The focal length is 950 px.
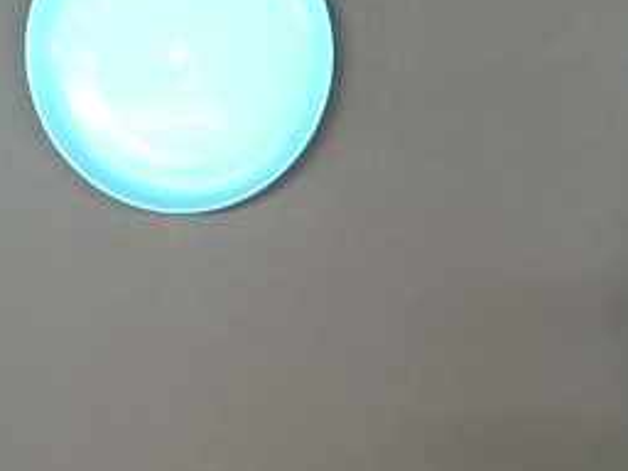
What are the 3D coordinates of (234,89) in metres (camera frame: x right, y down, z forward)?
(-0.049, -0.087, 0.601)

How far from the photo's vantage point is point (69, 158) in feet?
1.949

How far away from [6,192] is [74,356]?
113 millimetres

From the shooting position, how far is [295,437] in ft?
2.012

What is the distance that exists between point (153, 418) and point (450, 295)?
0.685 ft

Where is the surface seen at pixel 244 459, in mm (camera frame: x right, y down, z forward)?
(-46, 148, 615)

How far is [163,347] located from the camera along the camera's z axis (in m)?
0.614

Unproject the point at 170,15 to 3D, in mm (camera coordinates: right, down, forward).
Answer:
(-87, -130, 600)

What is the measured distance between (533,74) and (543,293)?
13.4 cm

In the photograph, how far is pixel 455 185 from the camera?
0.603 meters

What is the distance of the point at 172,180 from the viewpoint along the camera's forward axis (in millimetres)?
602

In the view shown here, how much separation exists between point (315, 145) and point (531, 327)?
0.585 feet

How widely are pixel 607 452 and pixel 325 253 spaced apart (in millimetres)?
225

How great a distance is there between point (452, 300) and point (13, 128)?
29.7 cm

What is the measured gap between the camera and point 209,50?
23.63 inches

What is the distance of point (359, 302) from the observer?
23.95 inches

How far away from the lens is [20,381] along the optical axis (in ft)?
2.028

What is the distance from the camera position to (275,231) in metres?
0.608
